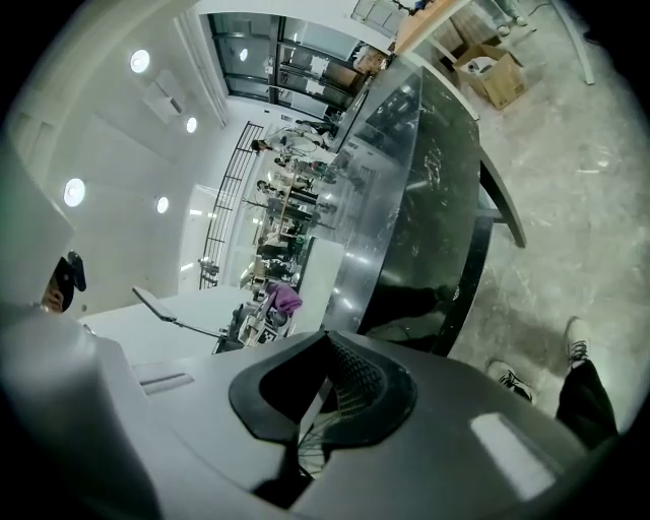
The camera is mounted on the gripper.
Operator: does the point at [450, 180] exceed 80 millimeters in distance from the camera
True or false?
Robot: true
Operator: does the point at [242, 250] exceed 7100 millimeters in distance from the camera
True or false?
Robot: false
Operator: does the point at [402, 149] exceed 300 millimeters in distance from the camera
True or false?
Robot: false
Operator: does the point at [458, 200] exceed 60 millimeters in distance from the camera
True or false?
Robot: true
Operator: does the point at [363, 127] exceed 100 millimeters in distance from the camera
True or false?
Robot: true
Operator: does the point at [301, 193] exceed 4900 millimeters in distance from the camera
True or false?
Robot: false
